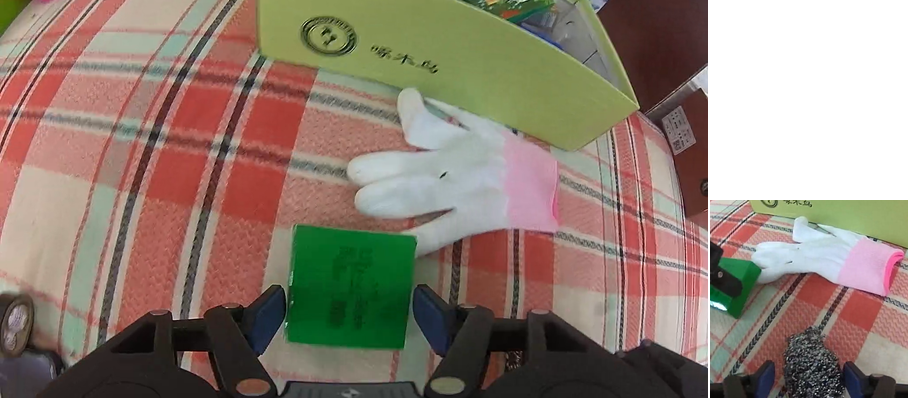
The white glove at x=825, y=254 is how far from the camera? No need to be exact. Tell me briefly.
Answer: Looks like 242 millimetres.
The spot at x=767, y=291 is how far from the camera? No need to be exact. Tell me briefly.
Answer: Looks like 233 millimetres.
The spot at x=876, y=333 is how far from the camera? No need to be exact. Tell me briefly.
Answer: Looks like 185 millimetres.
